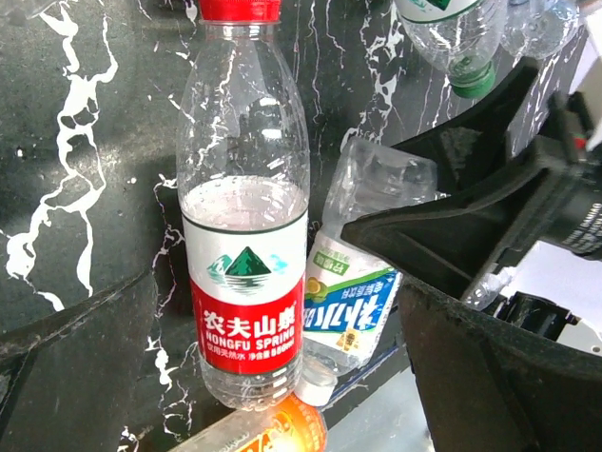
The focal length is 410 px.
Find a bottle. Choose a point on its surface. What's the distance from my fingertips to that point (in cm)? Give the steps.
Where the fingertips would meet: pixel (274, 279), depth ≈ 14.9 cm
Bottle: pixel (243, 147), depth ≈ 16.8 cm
Ahead = object depth - fingertip depth = 16.8 - 14.9 = 1.9 cm
Right of the fingertips ≈ -1.3 cm
Down from the fingertips ≈ -5.2 cm
Straight-line distance = √(ahead² + right² + down²) = √(1.9² + (-1.3)² + (-5.2)²) = 5.7 cm
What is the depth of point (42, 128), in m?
0.161
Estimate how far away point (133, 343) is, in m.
0.127
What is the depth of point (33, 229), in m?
0.173
